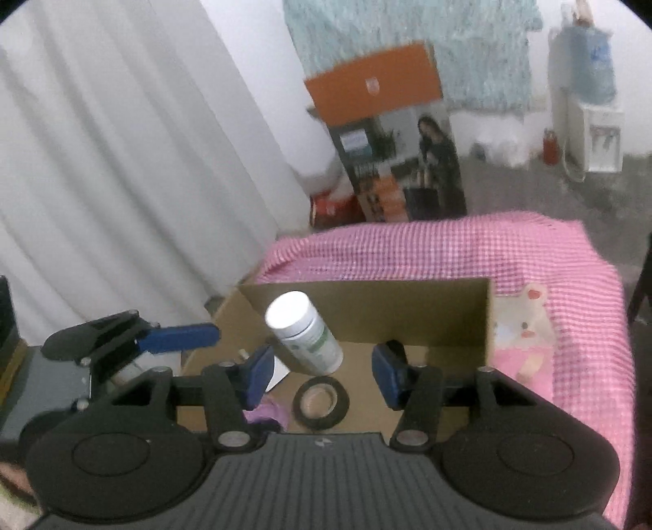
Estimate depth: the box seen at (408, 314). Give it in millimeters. 288 millimeters
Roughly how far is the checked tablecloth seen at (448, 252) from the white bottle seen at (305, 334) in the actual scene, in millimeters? 226 millimeters
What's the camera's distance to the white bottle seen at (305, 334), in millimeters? 307 millimeters
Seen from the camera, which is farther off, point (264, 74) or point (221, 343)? point (264, 74)
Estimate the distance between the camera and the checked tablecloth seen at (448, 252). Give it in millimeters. 393 millimeters
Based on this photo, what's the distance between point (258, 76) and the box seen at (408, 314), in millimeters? 1276 millimeters
